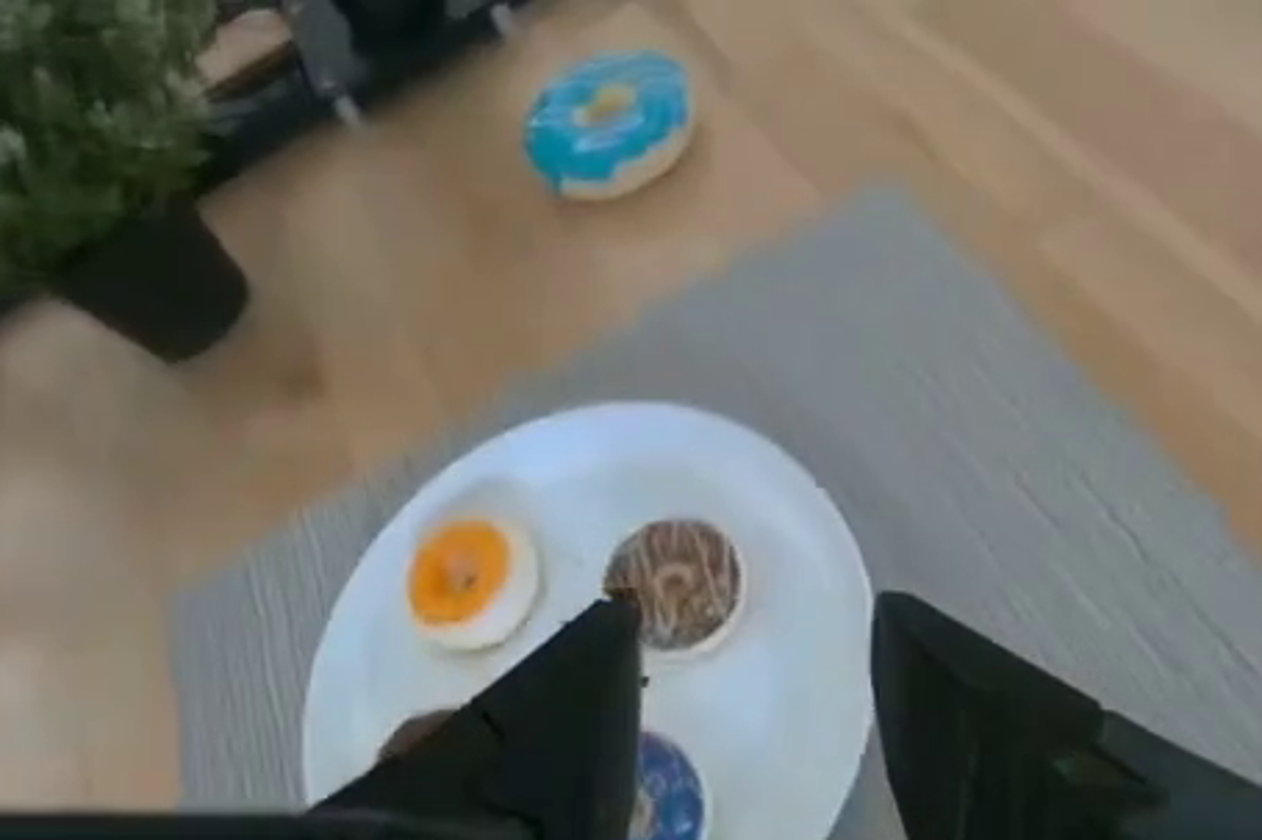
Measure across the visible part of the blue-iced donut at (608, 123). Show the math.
True size ≈ 7.9 cm
Opposite edges: (528, 124), (692, 124)
Apparent size = 692 − 528 = 164 px
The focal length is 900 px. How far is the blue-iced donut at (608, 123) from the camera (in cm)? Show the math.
Distance from the camera = focal length × true size / apparent size = 900 × 7.9 / 164 = 43.4 cm
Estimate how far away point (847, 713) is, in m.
0.26
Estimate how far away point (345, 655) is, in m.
0.32
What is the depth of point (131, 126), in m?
0.35
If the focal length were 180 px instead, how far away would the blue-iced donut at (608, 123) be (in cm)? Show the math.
Distance from the camera = focal length × true size / apparent size = 180 × 7.9 / 164 = 8.7 cm
